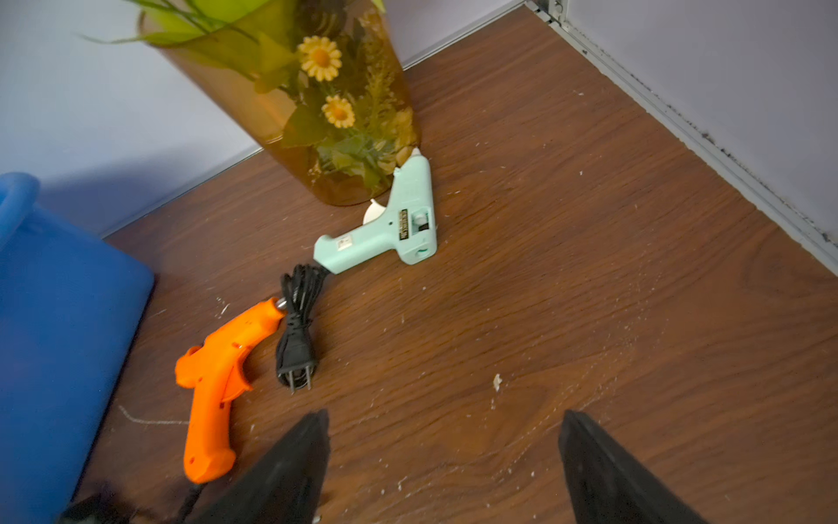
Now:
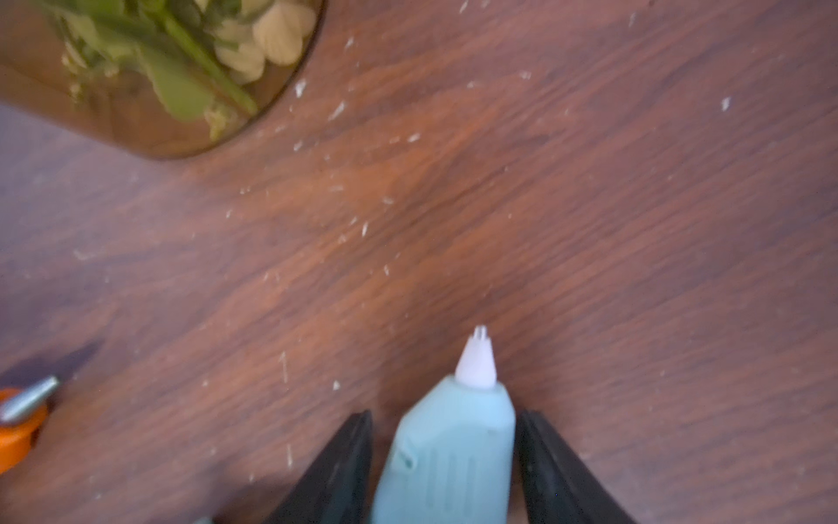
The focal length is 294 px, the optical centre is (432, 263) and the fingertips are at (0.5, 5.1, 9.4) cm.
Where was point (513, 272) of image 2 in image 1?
[499, 238]
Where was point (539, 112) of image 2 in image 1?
[508, 179]
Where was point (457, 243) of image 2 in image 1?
[476, 229]
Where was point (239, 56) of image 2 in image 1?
[388, 165]
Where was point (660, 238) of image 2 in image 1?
[558, 221]
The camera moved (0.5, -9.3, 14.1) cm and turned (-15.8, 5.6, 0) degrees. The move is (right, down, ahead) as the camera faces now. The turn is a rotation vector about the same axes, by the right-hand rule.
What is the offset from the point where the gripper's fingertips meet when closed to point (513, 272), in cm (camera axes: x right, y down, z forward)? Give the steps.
Same point in image 1: (499, 238)
Lens distortion: small
Without the rotation = (499, 238) rotated by (15.8, -5.6, 0) degrees = (472, 153)
Disparity in y = 153 - 272 = -119 px
Pixels from centre = 153 - 263 = -110 px
Depth = (focal length * move down - pixels from centre * move ahead) / disparity = (294 * (-9.3) - (-110) * 14.1) / (-119) = (-2734.2 - (-1551)) / (-119) = -1183.2 / (-119) = 9.9 cm
Right of the camera = (x - centre x) * depth / focal length = (513 - 432) * 9.9 / 294 = 2.7 cm
Down from the camera = (y - centre y) * depth / focal length = (272 - 263) * 9.9 / 294 = 0.3 cm
Offset = (right, down, depth) - fingertips = (2.7, 0.3, 9.9) - (0.5, 5.1, 9.4) = (2.2, -4.8, 0.5) cm
If I closed now, would that point be between the fingertips? no
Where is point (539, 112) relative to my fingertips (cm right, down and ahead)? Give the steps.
Same point in image 1: (508, 179)
Lens distortion: small
Without the rotation = (508, 179) rotated by (15.8, -5.6, 0) degrees = (486, 84)
Disparity in x = 486 - 539 = -53 px
Pixels from centre = 486 - 432 = 54 px
Depth = (focal length * move right - pixels from centre * move ahead) / disparity = (294 * 0.5 - 54 * 14.1) / (-53) = (147 - 761.4) / (-53) = -614.4 / (-53) = 11.6 cm
Right of the camera ≈ 4.2 cm
Down from the camera ≈ -5.6 cm
Offset = (right, down, depth) - fingertips = (4.2, -5.6, 11.6) - (0.5, 5.1, 9.4) = (3.7, -10.7, 2.2) cm
If I closed now, would that point be between the fingertips? no
